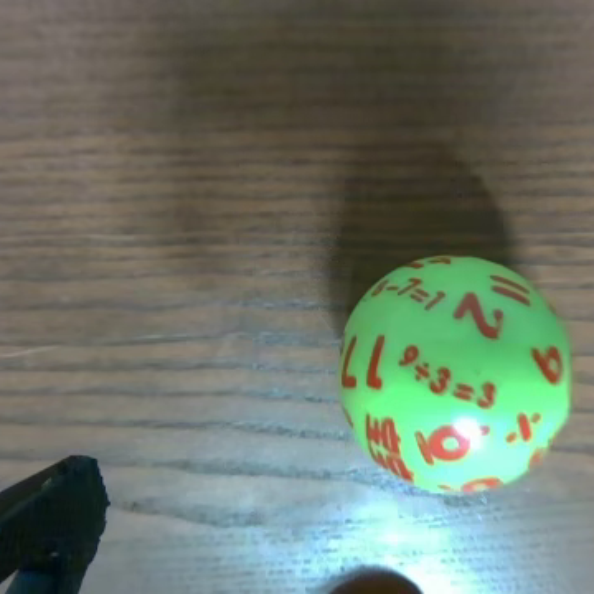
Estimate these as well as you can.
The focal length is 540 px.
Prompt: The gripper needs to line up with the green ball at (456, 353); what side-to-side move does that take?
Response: 1.0 inches right

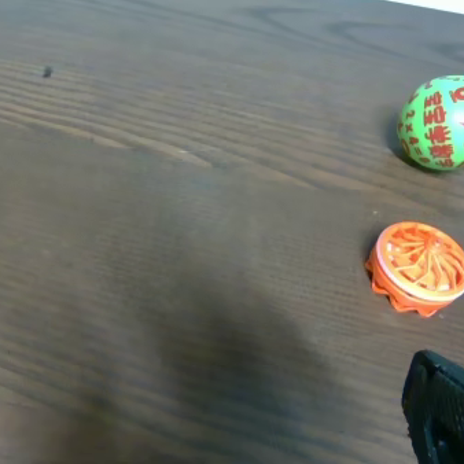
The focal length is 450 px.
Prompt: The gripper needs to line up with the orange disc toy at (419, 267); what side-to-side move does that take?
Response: 5.0 inches right

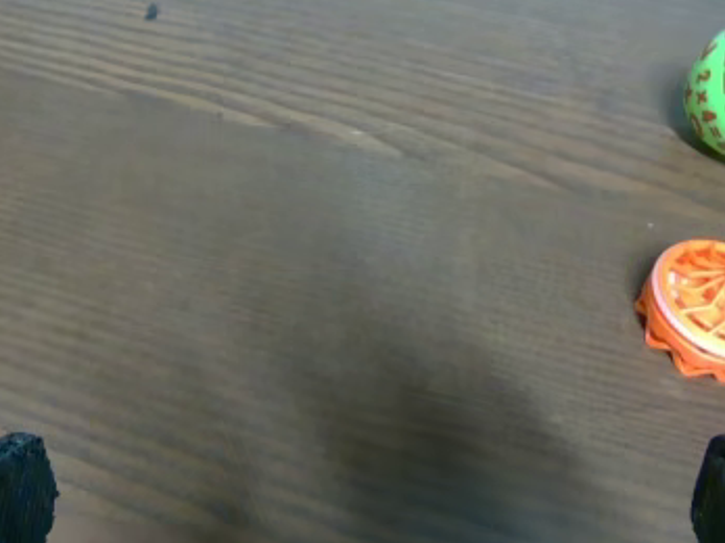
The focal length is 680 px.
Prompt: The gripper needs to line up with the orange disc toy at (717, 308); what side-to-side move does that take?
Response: 5.0 inches right

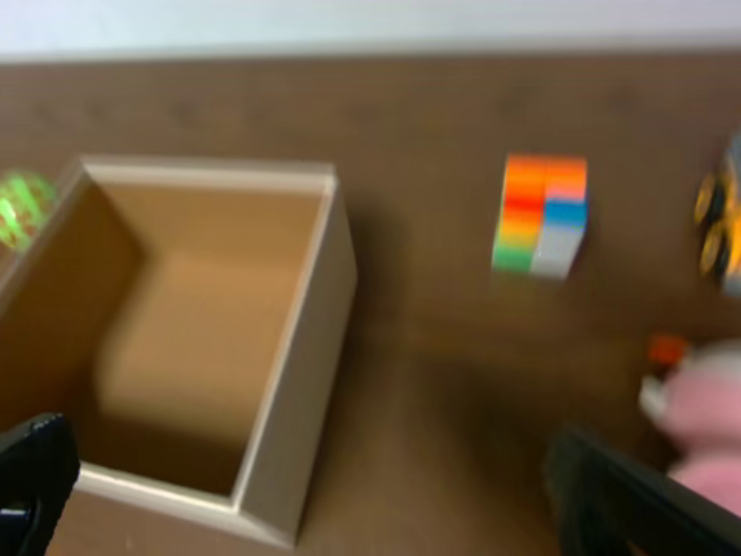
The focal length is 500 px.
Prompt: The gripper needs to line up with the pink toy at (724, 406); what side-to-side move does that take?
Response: 7.7 inches right

